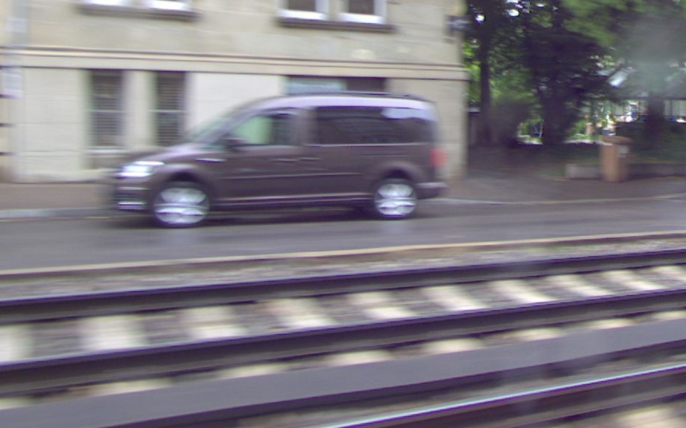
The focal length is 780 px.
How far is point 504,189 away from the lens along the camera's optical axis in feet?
51.5

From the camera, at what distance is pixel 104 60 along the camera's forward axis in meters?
14.8

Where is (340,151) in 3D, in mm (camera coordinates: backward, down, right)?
(-11593, -871, -16)

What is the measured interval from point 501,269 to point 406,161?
481 cm

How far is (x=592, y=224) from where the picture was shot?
10189 mm

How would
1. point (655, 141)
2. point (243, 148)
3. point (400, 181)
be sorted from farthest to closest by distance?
point (655, 141), point (400, 181), point (243, 148)

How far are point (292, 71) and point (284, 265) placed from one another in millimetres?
9354

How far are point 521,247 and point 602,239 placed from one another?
108 cm

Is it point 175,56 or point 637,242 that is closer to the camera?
point 637,242

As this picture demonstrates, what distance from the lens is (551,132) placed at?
77.2 ft

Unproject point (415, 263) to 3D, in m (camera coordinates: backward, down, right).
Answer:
(-7.26, 0.44, 0.67)

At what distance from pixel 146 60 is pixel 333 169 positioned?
524cm

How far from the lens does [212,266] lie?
7217mm

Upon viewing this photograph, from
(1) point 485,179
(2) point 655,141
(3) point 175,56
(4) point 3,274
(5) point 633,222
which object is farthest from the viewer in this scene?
(2) point 655,141

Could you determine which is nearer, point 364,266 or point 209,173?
point 364,266

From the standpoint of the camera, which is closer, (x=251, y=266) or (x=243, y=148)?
(x=251, y=266)

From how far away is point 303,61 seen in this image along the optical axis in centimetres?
1590

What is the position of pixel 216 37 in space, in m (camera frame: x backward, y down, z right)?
(-15.45, -3.23, -2.34)

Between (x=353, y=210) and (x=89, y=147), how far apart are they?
17.5ft

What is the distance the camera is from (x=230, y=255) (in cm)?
727

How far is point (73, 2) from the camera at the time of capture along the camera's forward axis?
14.5 m

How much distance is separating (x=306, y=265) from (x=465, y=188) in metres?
8.82

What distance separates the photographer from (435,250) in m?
7.85
